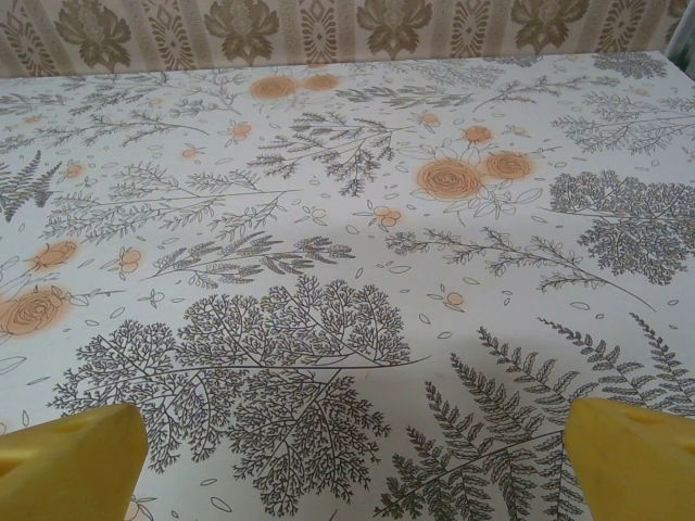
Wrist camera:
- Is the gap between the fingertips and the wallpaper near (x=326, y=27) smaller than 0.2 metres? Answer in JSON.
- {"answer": false}
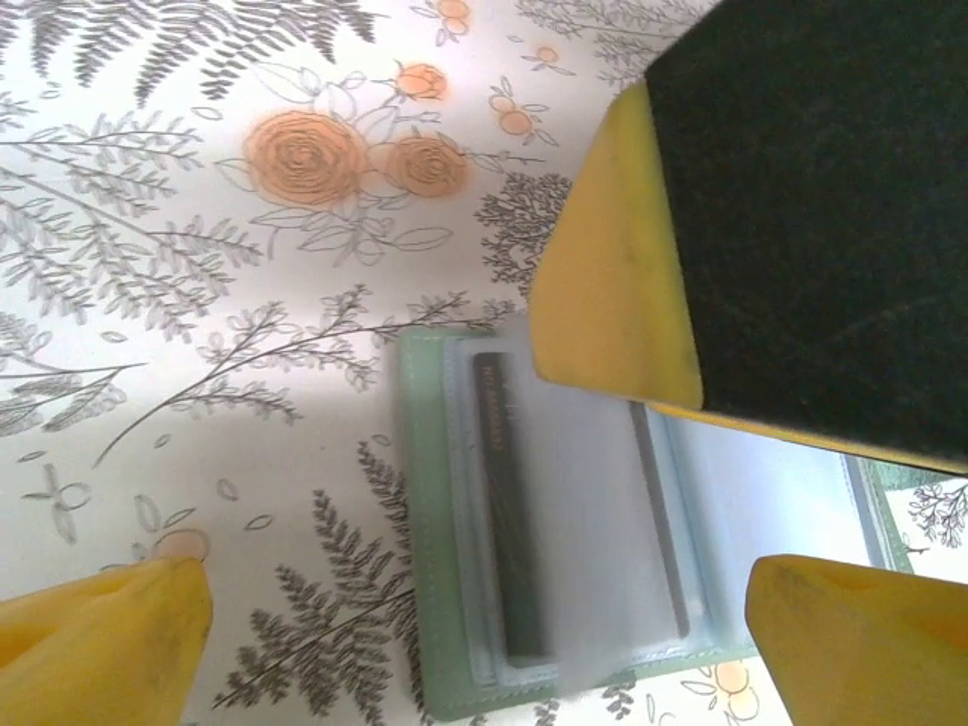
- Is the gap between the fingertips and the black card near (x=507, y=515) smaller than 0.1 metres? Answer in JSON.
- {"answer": true}
